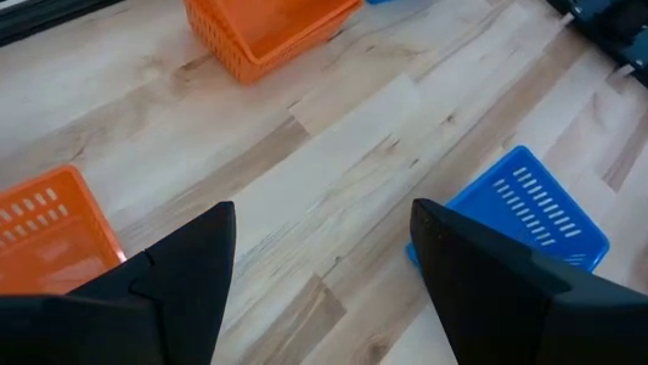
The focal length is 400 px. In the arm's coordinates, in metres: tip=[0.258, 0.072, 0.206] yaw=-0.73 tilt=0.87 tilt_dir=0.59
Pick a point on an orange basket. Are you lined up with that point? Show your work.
Orange basket: at (28, 242)
Spot straight below the gripper: (220, 307)
Gap right in the image ≈ -0.141 m
Gap up in the image ≈ 0.039 m
Image right, in the arm's axes = (cos(yaw), sin(yaw)) = (cos(-0.73), sin(-0.73)) = (0.745, -0.667)
Image up, in the arm's axes = (-sin(yaw), cos(yaw)) = (0.667, 0.745)
Move = gap right × image right + gap up × image up = -0.141 × (0.745, -0.667) + 0.039 × (0.667, 0.745) = (-0.079, 0.123) m
Target = tip + move = (0.258, 0.072) + (-0.079, 0.123) = (0.179, 0.195) m
Distance to move = √((-0.079)² + 0.123²) = 0.146 m
Lined up (within 0.02 m)? 0.146 ≥ 0.02, so no
